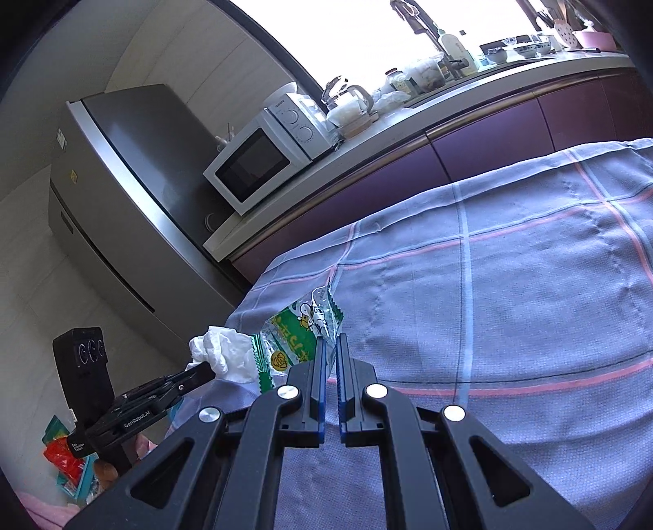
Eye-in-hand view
Prompt: depth from camera for the surface at <266, 294>
(A) 0.408 meters (B) 0.194 meters
Response: A

Prompt: Quick one: depth of the surface at <350, 327>?
(A) 0.461 meters (B) 0.060 meters (C) 0.118 meters (D) 0.234 meters
Response: D

Prompt: The surface at <301, 230> is how far from the camera?
(A) 0.195 meters (B) 0.683 meters (C) 0.365 meters
Response: B

Prompt: Determine whether the surface at <183, 387> is positioned farther from the camera than the surface at <454, 409>.
(A) No (B) Yes
Response: B

